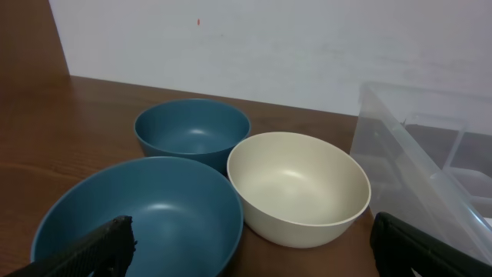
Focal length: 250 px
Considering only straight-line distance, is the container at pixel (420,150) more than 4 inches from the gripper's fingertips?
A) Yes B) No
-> A
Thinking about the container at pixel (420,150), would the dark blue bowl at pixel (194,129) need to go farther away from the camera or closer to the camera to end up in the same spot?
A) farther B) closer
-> B
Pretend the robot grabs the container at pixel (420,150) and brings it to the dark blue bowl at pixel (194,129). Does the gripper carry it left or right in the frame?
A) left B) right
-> A
